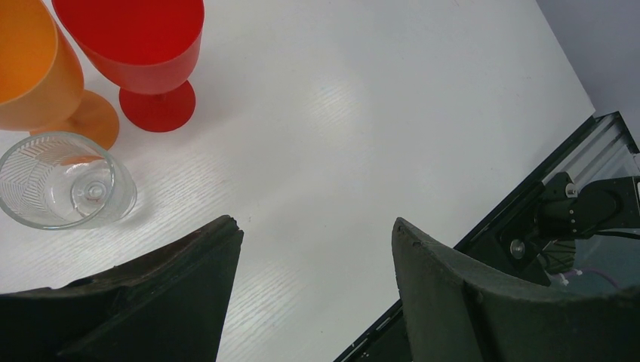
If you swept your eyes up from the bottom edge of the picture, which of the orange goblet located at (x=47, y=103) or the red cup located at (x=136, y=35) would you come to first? the orange goblet
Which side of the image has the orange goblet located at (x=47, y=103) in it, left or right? left
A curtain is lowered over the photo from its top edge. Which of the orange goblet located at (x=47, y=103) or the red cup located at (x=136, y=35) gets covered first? the red cup
